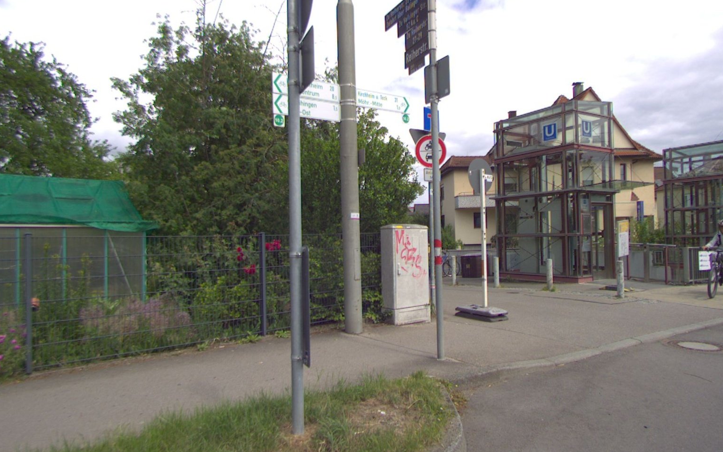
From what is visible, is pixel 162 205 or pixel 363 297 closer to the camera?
pixel 363 297

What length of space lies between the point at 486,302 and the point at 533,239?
538 centimetres

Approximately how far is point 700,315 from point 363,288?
19.1 feet

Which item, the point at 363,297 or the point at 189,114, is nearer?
the point at 363,297

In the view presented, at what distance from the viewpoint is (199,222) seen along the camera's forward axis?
27.6ft

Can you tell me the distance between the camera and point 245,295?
20.5 feet

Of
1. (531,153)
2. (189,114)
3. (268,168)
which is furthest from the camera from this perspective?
(531,153)

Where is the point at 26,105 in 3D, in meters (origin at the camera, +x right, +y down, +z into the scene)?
(-13.08, -4.54, 18.23)

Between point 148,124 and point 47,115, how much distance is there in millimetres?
13868

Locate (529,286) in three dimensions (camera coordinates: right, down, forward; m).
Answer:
(4.55, 1.58, 12.70)

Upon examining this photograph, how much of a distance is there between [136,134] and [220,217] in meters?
1.98

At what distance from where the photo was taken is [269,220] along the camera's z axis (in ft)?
28.0

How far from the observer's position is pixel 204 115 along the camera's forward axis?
926cm

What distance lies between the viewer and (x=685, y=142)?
67.3ft

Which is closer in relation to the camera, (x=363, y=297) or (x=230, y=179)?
(x=363, y=297)

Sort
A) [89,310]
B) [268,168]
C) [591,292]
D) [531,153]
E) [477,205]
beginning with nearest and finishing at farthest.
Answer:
1. [89,310]
2. [268,168]
3. [591,292]
4. [531,153]
5. [477,205]

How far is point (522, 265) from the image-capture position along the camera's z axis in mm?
14754

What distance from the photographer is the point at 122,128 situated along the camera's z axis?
377 inches

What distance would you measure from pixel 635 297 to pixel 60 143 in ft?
66.2

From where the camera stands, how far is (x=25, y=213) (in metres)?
7.16

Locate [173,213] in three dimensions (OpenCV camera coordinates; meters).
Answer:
(-3.50, -0.21, 8.70)

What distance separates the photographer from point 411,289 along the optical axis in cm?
729

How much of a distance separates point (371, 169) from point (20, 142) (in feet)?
51.0
